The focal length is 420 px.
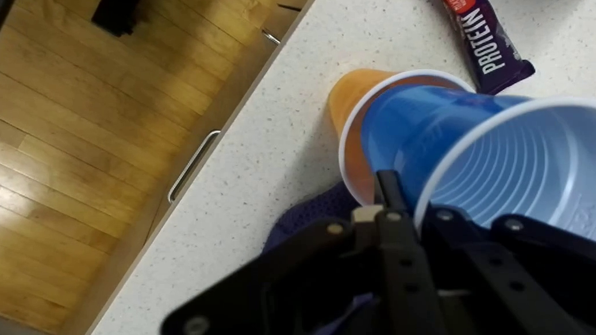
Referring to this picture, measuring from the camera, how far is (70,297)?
4.676 ft

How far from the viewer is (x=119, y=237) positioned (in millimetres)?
1360

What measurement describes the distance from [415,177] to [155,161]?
1.226 m

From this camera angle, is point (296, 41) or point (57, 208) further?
point (57, 208)

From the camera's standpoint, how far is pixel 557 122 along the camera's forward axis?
0.546ft

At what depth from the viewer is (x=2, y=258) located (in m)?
1.358

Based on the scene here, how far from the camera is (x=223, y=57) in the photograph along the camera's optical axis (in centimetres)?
118.6

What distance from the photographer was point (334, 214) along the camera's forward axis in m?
0.347

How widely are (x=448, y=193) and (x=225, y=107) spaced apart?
3.541ft

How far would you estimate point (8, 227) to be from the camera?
1.319 metres

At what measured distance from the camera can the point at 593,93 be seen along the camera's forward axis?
0.375 metres

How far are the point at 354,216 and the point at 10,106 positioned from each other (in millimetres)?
1323

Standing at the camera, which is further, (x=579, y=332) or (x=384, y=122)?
(x=384, y=122)

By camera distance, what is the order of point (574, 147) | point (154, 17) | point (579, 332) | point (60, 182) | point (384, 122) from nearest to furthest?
point (579, 332) → point (574, 147) → point (384, 122) → point (154, 17) → point (60, 182)

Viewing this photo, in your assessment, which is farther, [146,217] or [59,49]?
[146,217]

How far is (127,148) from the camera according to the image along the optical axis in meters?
1.254

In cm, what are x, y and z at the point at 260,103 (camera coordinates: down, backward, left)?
(-5.2, -33.9, 3.0)

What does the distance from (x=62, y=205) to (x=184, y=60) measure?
57.9 cm

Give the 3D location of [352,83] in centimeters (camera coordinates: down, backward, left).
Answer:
(-6.1, -30.1, -3.9)

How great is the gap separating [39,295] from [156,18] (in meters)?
0.974

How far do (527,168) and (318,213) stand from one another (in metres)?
0.189

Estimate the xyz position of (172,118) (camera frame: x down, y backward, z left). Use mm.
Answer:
(-143, -1233, 362)

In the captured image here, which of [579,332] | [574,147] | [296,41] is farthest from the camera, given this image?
[296,41]
